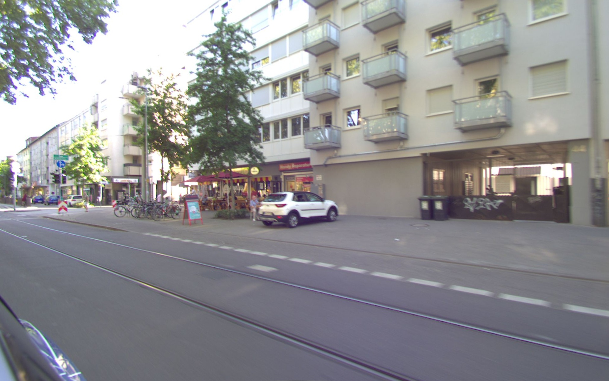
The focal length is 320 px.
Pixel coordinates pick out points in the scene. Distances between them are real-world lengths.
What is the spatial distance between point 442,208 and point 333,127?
7.45 m

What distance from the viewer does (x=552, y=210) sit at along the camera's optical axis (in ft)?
38.9

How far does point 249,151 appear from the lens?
1741 cm

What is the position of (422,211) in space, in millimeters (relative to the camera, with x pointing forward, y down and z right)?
(14145, 983, 5486)

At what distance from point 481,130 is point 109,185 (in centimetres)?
4465

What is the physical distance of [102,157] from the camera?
45.7 metres

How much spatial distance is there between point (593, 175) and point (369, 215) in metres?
8.92

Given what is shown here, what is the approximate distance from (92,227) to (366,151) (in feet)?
46.7

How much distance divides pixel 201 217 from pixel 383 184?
364 inches

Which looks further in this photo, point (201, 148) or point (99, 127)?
point (99, 127)

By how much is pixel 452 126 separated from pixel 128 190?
144 ft

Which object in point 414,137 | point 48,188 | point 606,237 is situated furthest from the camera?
point 48,188

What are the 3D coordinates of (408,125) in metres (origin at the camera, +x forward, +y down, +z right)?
(15.12, -2.97, 5.18)

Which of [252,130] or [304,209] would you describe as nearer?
[304,209]

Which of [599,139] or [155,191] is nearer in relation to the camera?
[599,139]

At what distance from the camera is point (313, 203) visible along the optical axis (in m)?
14.0

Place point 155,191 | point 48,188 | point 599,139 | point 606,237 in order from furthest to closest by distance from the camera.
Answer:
point 48,188
point 155,191
point 599,139
point 606,237

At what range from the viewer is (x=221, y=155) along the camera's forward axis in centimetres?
1951

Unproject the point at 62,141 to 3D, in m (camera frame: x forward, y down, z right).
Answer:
(62.22, -9.18, -46.76)

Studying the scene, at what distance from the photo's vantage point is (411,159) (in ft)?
50.1

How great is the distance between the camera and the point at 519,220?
12588 mm

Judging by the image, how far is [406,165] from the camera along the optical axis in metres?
15.4

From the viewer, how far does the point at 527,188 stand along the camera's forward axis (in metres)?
12.4
